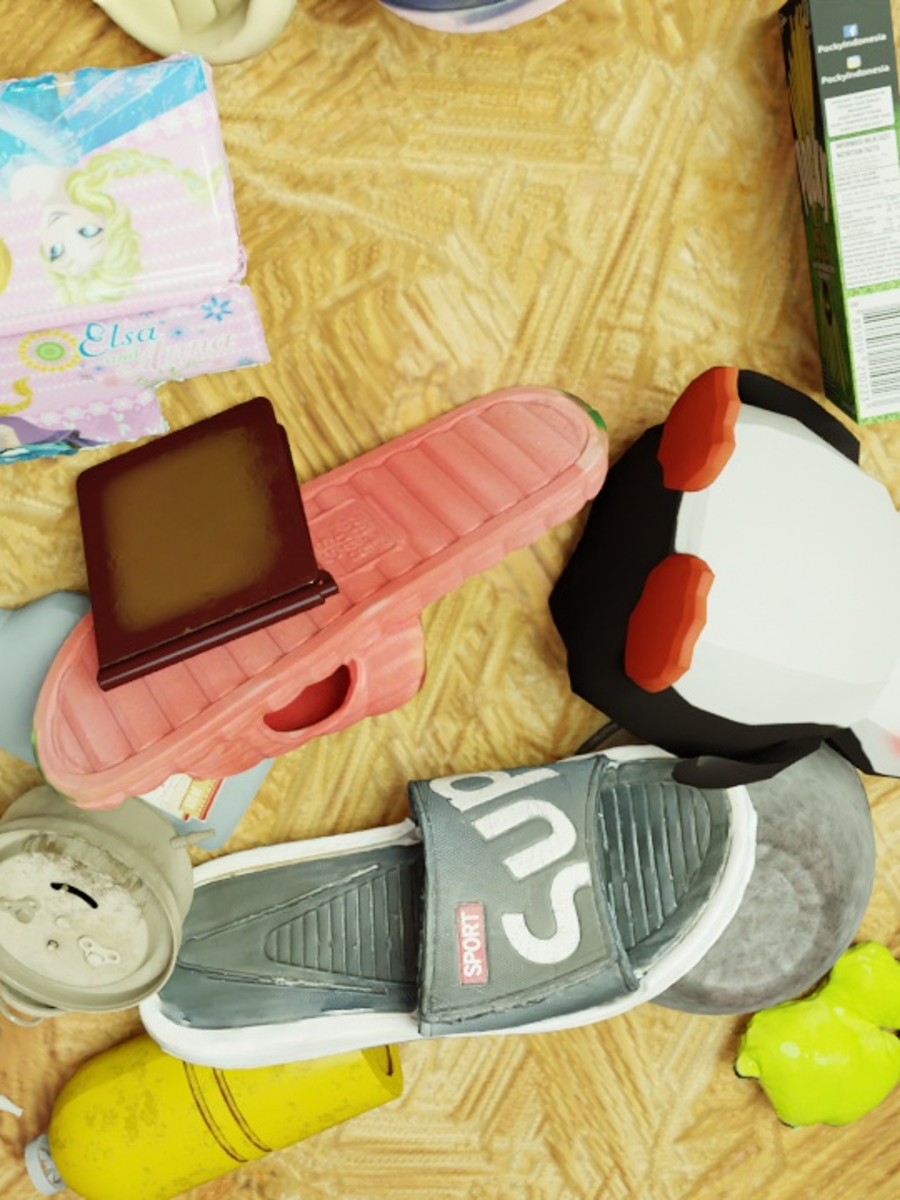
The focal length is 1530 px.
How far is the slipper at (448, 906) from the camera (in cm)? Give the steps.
Edge pixels: (176, 957), (755, 860)
True span across the view: about 23.1 cm
Span in pixels = sqrt((755 - 176)^2 + (957 - 860)^2) = 587 px
Depth = focal length * true span / span in pixels = 1530 * 23.1 / 587 = 60.2 cm
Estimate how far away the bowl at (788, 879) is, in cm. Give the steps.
Edge pixels: (828, 748), (710, 1015)
True span across the view: about 12.2 cm
Span in pixels = sqrt((828 - 710)^2 + (1015 - 748)^2) = 292 px
Depth = focal length * true span / span in pixels = 1530 * 12.2 / 292 = 63.9 cm
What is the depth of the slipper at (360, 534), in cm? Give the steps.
Edge pixels: (43, 777), (607, 435)
True span across the view: about 25.2 cm
Span in pixels = sqrt((607 - 43)^2 + (777 - 435)^2) = 660 px
Depth = focal length * true span / span in pixels = 1530 * 25.2 / 660 = 58.4 cm
